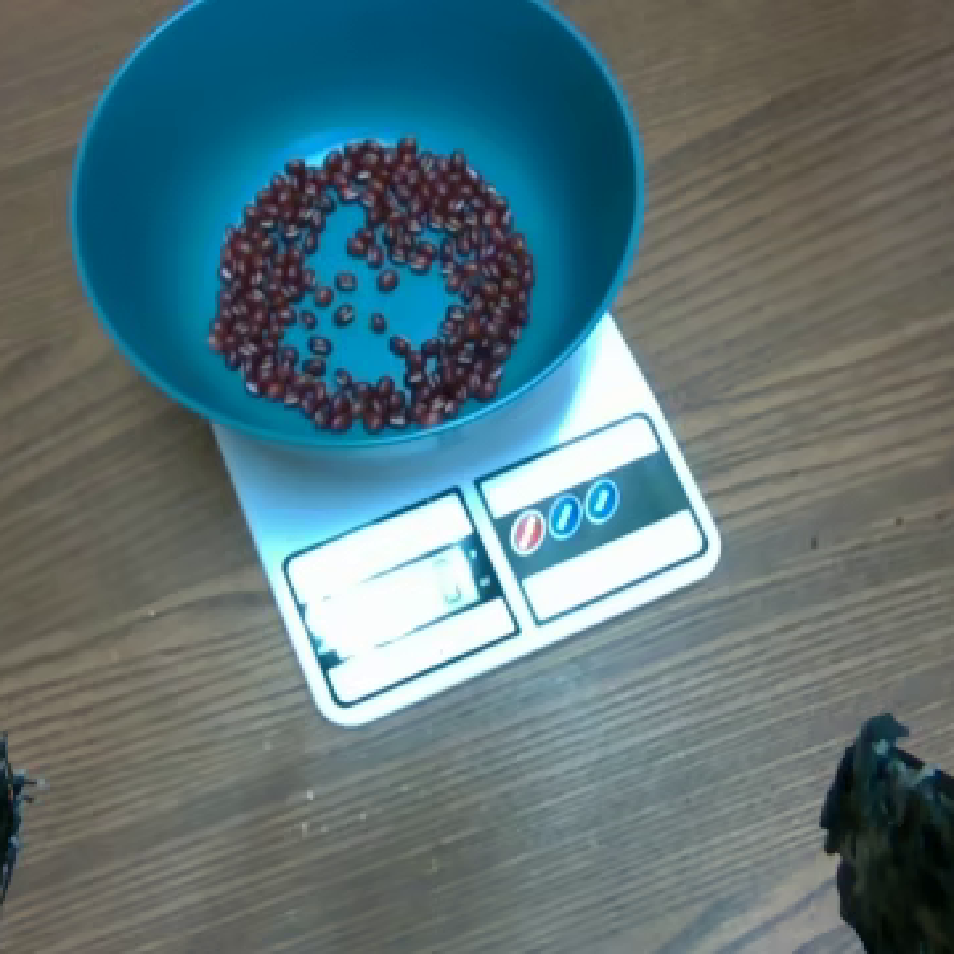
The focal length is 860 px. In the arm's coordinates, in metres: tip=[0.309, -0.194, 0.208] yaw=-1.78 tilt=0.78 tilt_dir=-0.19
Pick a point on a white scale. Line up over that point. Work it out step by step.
White scale: at (459, 547)
Where the gripper would land: (441, 774)
Error right in the picture ~ 0.006 m
Error up in the picture ~ 0.076 m
Picture right, in the arm's axes = (cos(yaw), sin(yaw)) = (cos(-1.78), sin(-1.78)) = (-0.208, -0.978)
Picture up, in the arm's axes = (-sin(yaw), cos(yaw)) = (0.978, -0.208)
Move = error right * picture right + error up * picture up = 0.006 * (-0.208, -0.978) + 0.076 * (0.978, -0.208) = (0.073, -0.022) m
Target = tip + move = (0.309, -0.194) + (0.073, -0.022) = (0.382, -0.216) m
Distance to move = sqrt(0.073**2 + (-0.022)**2) = 0.076 m
Already lined up (within 0.02 m)? 0.076 >= 0.02, so no
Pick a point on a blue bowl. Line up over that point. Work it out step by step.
Blue bowl: at (263, 80)
Where the gripper would land: (441, 774)
Error right in the picture ~ -0.062 m
Error up in the picture ~ 0.227 m
Picture right, in the arm's axes = (cos(yaw), sin(yaw)) = (cos(-1.78), sin(-1.78)) = (-0.208, -0.978)
Picture up, in the arm's axes = (-sin(yaw), cos(yaw)) = (0.978, -0.208)
Move = error right * picture right + error up * picture up = -0.062 * (-0.208, -0.978) + 0.227 * (0.978, -0.208) = (0.235, 0.013) m
Target = tip + move = (0.309, -0.194) + (0.235, 0.013) = (0.544, -0.181) m
Distance to move = sqrt(0.235**2 + 0.013**2) = 0.235 m
Already lined up (within 0.02 m)? 0.235 >= 0.02, so no
